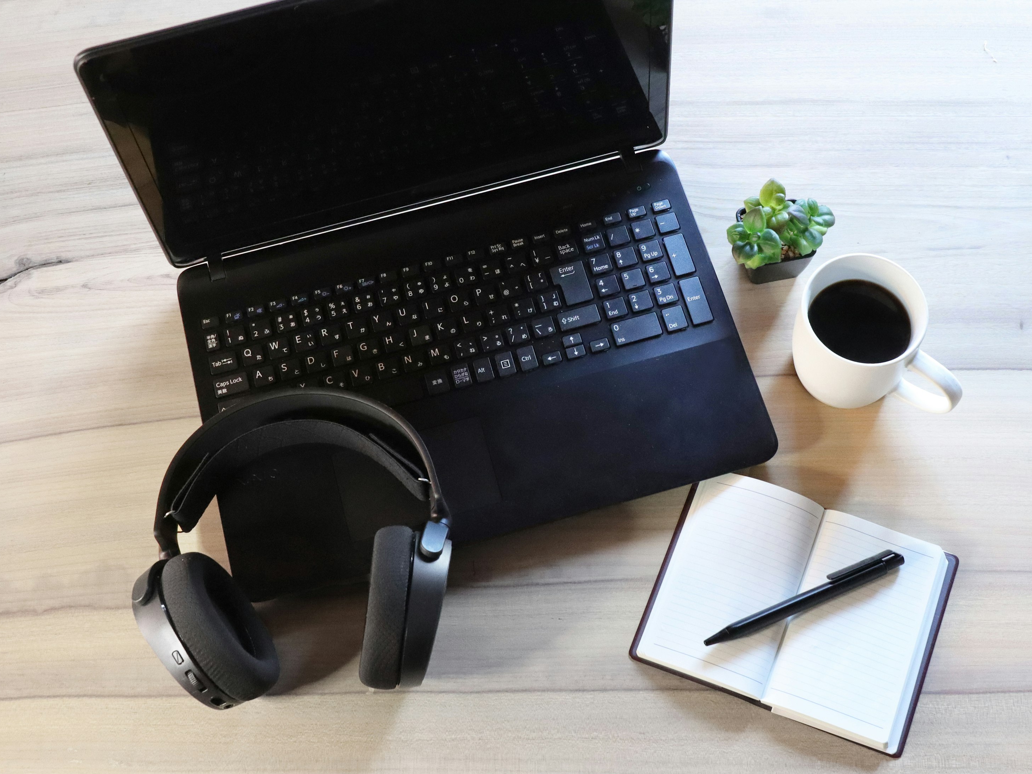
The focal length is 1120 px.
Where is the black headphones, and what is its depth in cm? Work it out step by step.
Pixel: (219, 605)
Edge pixels: (151, 643), (430, 458)
Apparent size = sqrt((430 - 151)**2 + (643 - 458)**2) = 335 px
Actual size ~ 20.3 cm
Distance from the camera = focal length * actual size / apparent size = 1120 * 20.3 / 335 = 67.9 cm
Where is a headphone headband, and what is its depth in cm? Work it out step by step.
Pixel: (282, 431)
Edge pixels: (166, 474), (413, 429)
Apparent size = sqrt((413 - 166)**2 + (474 - 429)**2) = 251 px
Actual size ~ 16.1 cm
Distance from the camera = focal length * actual size / apparent size = 1120 * 16.1 / 251 = 71.8 cm
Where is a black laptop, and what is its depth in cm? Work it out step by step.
Pixel: (449, 216)
Edge pixels: (161, 31), (775, 438)
Apparent size = sqrt((775 - 161)**2 + (438 - 31)**2) = 737 px
Actual size ~ 50.7 cm
Distance from the camera = focal length * actual size / apparent size = 1120 * 50.7 / 737 = 77.0 cm
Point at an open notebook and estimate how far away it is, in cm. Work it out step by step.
Pixel: (815, 644)
Edge pixels: (666, 555), (926, 668)
Apparent size = sqrt((926 - 666)**2 + (668 - 555)**2) = 283 px
Actual size ~ 18.6 cm
Distance from the camera = focal length * actual size / apparent size = 1120 * 18.6 / 283 = 73.6 cm
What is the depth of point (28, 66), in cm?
93.0
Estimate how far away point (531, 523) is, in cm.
74.4
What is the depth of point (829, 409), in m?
0.783
